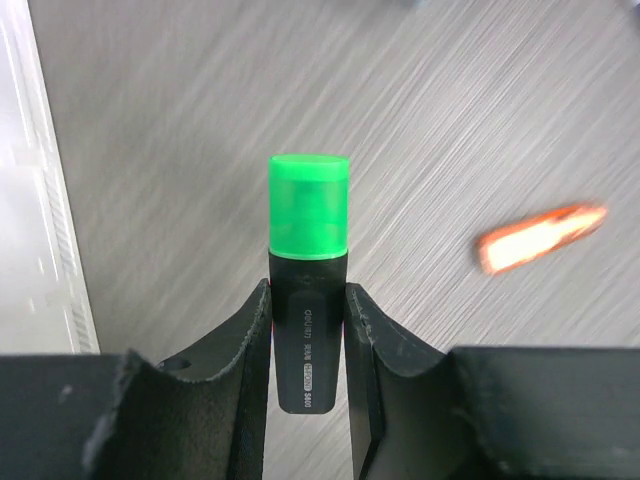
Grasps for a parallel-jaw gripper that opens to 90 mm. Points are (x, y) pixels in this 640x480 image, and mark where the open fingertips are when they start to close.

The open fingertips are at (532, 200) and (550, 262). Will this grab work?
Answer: Yes

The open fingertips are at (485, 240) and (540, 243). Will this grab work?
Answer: No

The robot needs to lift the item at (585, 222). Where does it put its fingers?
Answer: [[530, 198], [549, 263]]

